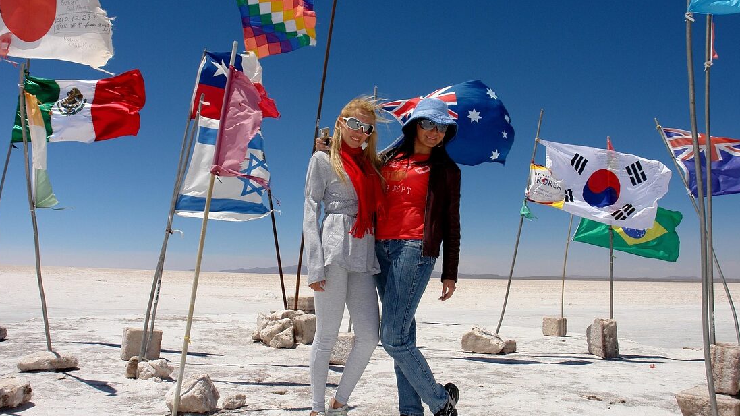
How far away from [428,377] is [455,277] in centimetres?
66

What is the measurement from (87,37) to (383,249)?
362 cm

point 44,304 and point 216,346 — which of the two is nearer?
point 44,304

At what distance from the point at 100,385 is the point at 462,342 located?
189 inches

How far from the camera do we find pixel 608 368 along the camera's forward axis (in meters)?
6.38

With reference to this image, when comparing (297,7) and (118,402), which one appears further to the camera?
(297,7)

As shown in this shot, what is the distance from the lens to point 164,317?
11534mm

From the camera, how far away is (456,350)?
25.4 ft

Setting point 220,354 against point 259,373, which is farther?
point 220,354

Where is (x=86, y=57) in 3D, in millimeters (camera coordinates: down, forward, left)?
(-1415, 4815, 2665)

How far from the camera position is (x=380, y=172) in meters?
3.50

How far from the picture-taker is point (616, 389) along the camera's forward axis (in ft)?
16.8

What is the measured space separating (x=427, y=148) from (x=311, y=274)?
3.94ft

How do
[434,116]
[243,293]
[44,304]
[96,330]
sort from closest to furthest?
[434,116]
[44,304]
[96,330]
[243,293]

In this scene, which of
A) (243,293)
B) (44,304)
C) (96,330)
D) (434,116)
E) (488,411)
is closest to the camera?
(434,116)

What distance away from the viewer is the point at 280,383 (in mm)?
5131

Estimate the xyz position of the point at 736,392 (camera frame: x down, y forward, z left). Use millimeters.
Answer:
(1469, 4116, -2928)

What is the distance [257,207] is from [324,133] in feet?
11.8

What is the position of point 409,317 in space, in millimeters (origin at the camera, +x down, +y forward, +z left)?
(680, 3203, -244)

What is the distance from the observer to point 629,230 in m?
10.9

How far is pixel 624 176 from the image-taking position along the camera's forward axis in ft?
28.4

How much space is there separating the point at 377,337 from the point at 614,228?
9.13 meters

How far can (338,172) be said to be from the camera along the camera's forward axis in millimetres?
3270
